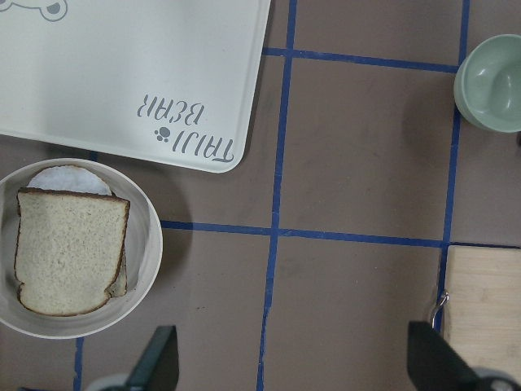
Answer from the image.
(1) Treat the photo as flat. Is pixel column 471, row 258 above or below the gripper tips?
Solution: above
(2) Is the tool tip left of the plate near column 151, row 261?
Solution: no
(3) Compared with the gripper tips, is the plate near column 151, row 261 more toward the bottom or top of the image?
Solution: top
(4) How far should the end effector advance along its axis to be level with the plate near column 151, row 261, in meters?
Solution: approx. 0.326 meters
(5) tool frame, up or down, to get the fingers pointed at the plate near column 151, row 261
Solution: down
